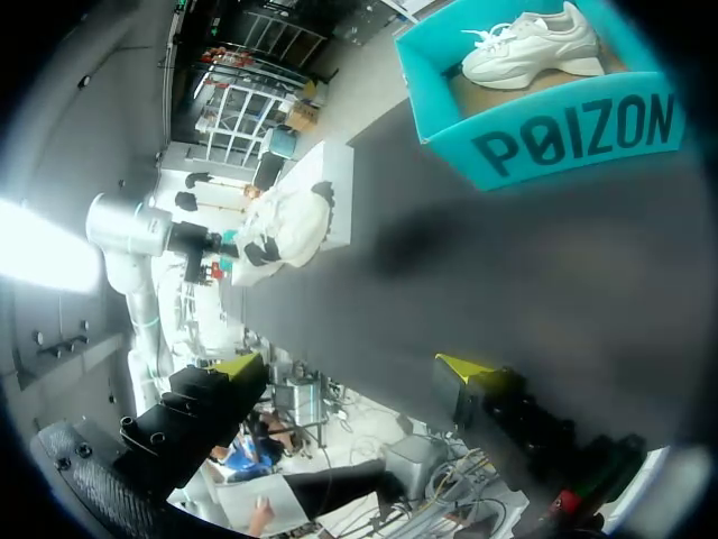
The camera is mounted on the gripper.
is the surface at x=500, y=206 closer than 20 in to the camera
Yes
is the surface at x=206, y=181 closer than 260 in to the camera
Yes
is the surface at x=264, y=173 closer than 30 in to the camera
No
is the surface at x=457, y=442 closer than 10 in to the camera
No
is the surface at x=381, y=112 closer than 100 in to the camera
Yes
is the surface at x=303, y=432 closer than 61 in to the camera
No
